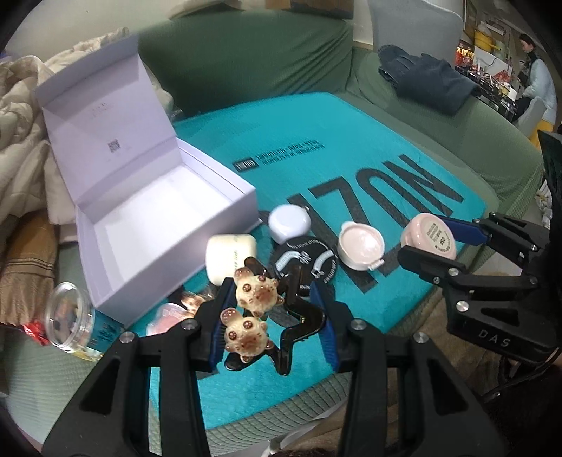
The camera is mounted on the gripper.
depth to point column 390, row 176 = 40 cm
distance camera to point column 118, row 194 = 28 cm
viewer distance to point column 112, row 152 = 26 cm
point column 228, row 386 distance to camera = 16 cm
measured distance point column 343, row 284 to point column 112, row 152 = 40 cm
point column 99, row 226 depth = 25 cm
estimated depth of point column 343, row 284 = 24 cm
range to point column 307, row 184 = 35 cm
